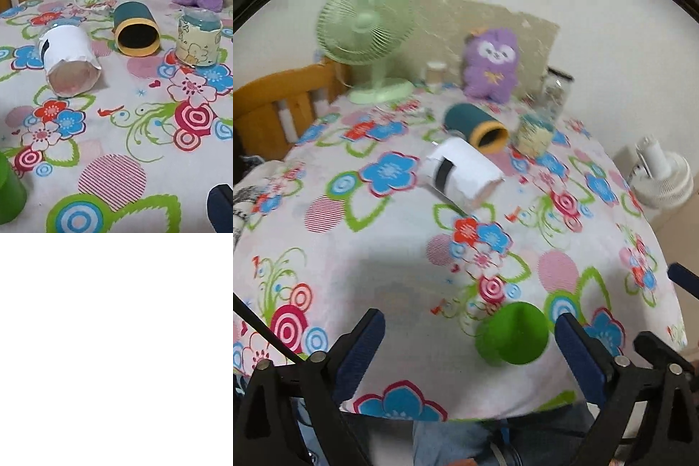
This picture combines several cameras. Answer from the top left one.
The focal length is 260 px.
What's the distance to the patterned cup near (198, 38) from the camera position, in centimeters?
About 33 centimeters.

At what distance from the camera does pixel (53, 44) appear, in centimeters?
About 29 centimeters.

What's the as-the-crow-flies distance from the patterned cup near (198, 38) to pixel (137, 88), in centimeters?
About 11 centimeters.

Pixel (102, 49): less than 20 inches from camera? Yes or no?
Yes.

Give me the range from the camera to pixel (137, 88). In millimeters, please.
About 329 millimeters.

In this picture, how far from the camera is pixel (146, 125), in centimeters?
About 28 centimeters.

